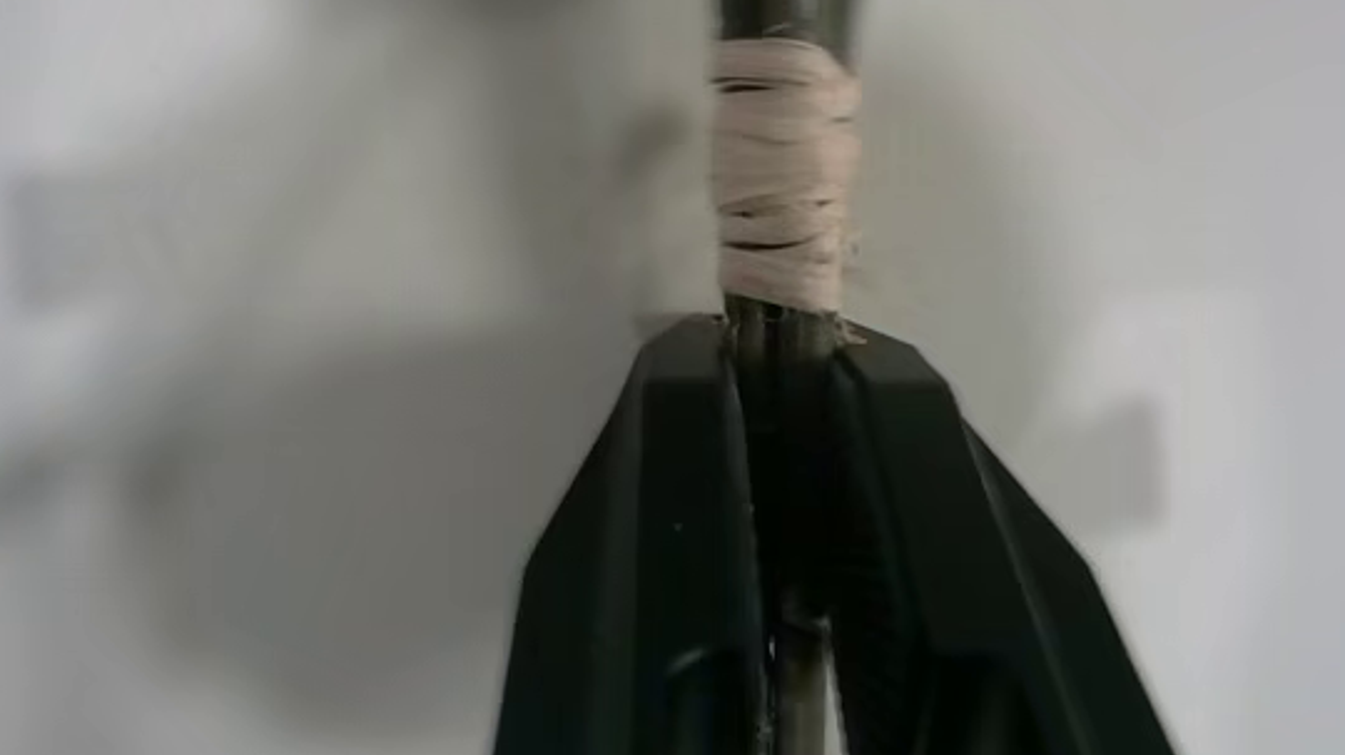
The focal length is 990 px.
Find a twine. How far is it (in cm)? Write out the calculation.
Position in the image: (778, 203)
Opposite edges: (781, 304), (789, 37)
Apparent size = sqrt((789 - 781)^2 + (304 - 37)^2) = 267 px
Physical size: about 2.3 cm
Distance = focal length * physical size / apparent size = 990 * 2.3 / 267 = 8.5 cm
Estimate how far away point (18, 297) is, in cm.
11.9
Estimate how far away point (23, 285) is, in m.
0.119
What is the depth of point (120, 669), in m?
0.119
